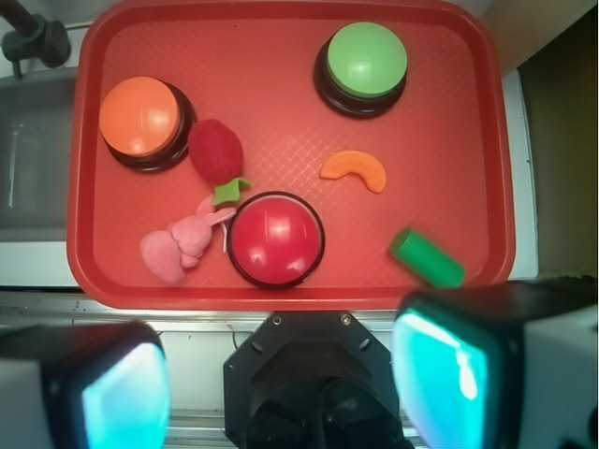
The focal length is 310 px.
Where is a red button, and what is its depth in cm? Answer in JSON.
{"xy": [277, 234], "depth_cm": 24.3}
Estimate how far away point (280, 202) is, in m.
0.251
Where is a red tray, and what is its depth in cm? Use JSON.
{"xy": [240, 56], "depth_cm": 29.0}
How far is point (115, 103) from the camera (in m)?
0.254
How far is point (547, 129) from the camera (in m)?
0.277
